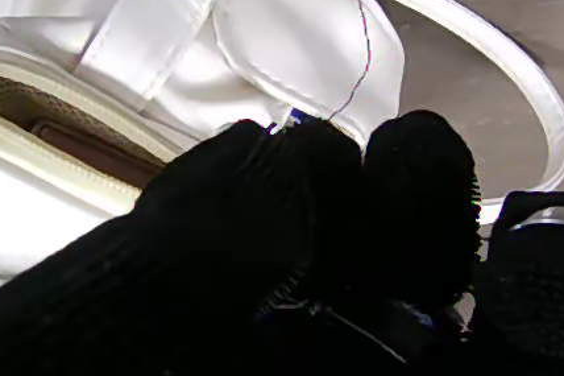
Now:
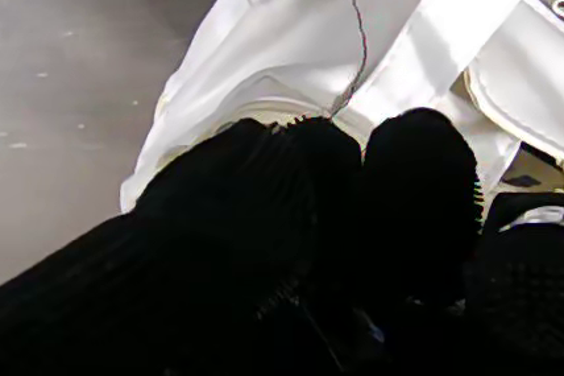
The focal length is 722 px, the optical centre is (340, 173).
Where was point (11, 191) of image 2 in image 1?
out of view
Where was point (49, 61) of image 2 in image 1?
out of view
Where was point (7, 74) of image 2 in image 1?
out of view
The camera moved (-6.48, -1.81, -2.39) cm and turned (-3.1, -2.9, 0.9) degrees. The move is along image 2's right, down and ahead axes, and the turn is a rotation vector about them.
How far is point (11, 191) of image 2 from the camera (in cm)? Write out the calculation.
Match in image 1: out of view, so can't triangulate
Depth by eye: about 62.7 cm
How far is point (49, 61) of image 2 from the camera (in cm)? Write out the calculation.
Match in image 1: out of view, so can't triangulate
Depth by eye: about 40.0 cm
